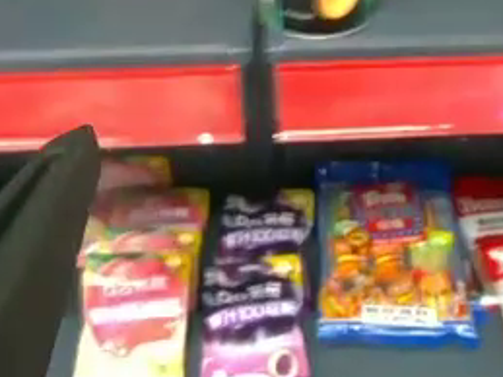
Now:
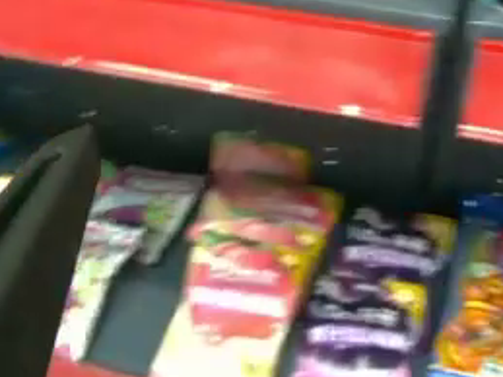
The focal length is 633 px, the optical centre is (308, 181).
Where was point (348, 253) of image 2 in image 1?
[226, 241]
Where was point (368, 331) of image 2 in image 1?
[259, 306]
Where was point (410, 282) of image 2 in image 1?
[286, 253]
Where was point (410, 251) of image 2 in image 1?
[281, 226]
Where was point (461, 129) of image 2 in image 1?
[279, 136]
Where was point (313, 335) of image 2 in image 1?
[212, 322]
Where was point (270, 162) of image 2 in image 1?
[134, 175]
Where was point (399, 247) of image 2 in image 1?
[270, 225]
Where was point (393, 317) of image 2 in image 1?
[278, 288]
